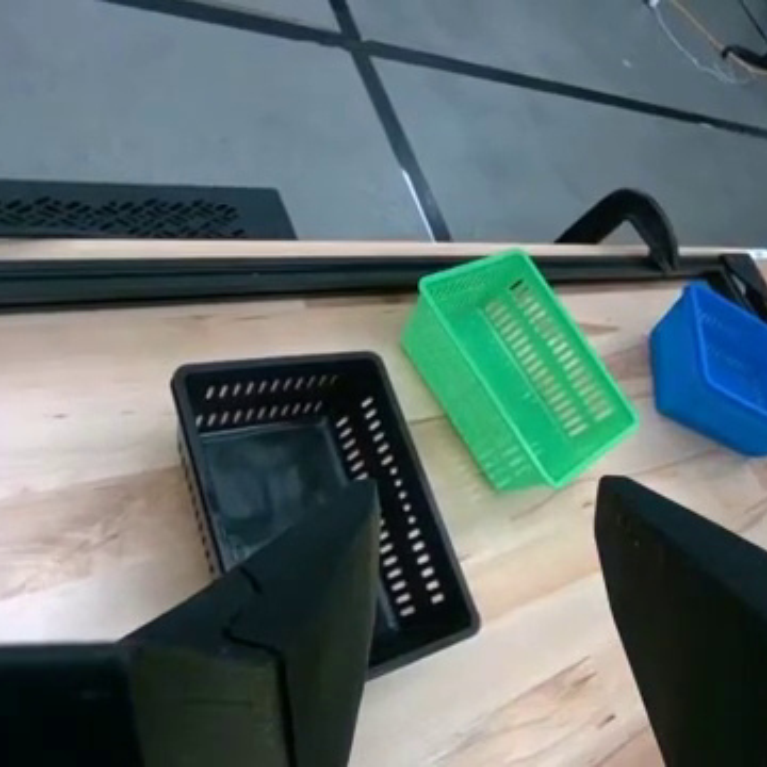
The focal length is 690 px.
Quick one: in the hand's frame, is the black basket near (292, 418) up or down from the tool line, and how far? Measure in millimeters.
down: 92 millimeters
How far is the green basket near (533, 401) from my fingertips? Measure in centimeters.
approximately 40.9 centimeters
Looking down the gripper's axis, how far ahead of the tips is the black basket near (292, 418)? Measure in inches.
approximately 10.4 inches
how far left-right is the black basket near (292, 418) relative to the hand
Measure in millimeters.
left: 85 millimeters
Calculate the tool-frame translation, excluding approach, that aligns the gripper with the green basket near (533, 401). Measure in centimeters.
right: 6.9 centimeters, down: 12.7 centimeters
